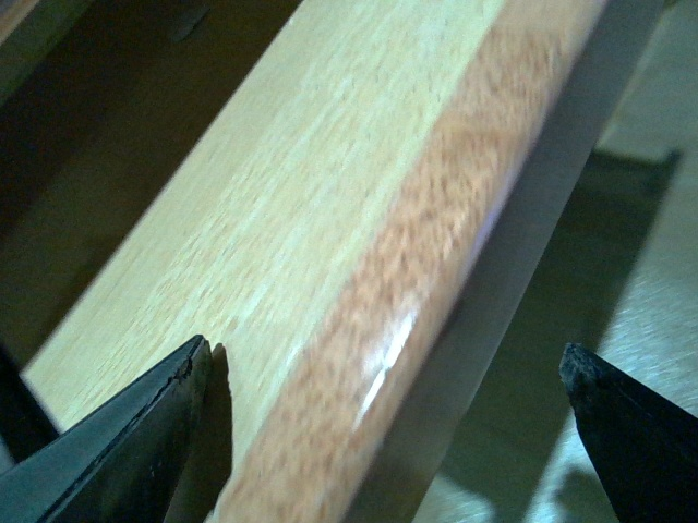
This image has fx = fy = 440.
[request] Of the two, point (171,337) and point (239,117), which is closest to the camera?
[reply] point (171,337)
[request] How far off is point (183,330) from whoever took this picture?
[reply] 116 mm
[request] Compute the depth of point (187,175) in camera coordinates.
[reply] 147 mm
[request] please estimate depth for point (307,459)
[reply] 69 mm
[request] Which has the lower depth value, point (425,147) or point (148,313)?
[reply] point (425,147)
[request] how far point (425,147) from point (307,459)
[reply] 61 mm
